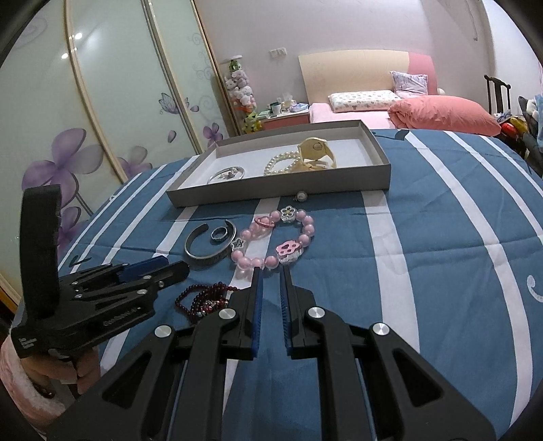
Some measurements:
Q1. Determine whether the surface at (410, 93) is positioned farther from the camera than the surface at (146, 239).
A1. yep

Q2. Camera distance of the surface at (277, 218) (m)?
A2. 0.231

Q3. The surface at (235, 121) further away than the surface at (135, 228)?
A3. yep

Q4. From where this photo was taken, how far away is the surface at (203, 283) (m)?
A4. 0.193

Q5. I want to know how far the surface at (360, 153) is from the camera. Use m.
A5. 0.314

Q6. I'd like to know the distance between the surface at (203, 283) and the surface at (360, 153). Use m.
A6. 0.302

